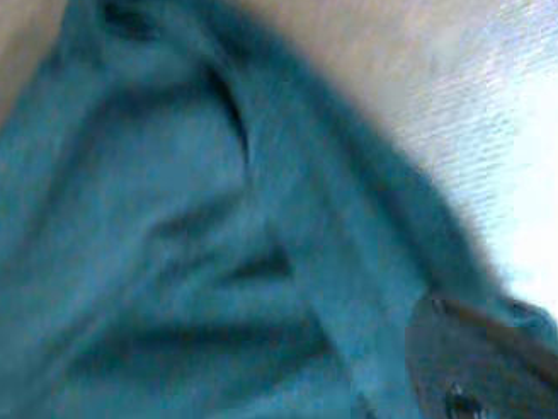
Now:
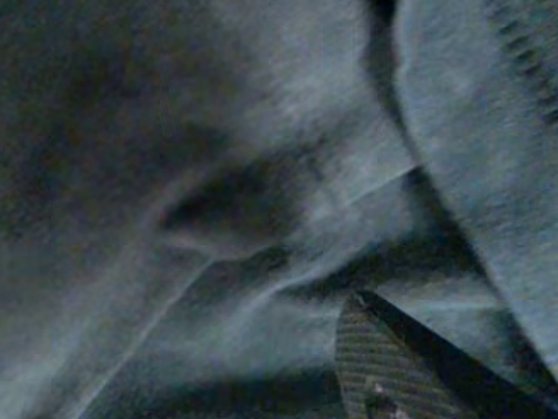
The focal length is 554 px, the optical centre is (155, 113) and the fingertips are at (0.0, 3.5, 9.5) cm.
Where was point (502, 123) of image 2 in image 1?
[303, 205]
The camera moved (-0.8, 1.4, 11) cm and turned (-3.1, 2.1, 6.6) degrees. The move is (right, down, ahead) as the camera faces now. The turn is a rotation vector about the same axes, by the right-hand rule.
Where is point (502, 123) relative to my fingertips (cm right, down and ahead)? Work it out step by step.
Same point in image 1: (303, 205)
Lens distortion: small
Without the rotation = (303, 205) rotated by (3.1, -2.1, -6.6) degrees = (288, 158)
Disparity in x = 288 − 502 = -214 px
Pixels from centre = 288 − 155 = 133 px
Depth = (focal length × move right − pixels from centre × move ahead) ÷ disparity = (554 × (-0.8) − 133 × 11) ÷ (-214) = (-443.2 − 1463) ÷ (-214) = -1906.2 ÷ (-214) = 8.9 cm
Right of the camera = (x − centre x) × depth ÷ focal length = (502 − 155) × 8.9 ÷ 554 = 5.6 cm
Down from the camera = (y − centre y) × depth ÷ focal length = (123 − 113) × 8.9 ÷ 554 = 0.2 cm
From the fingertips = (right, down, depth) − fingertips = (5.6, 0.2, 8.9) − (0.0, 3.5, 9.5) = (5.6, -3.3, -0.6) cm
Would closing now pinch that exact spot? no
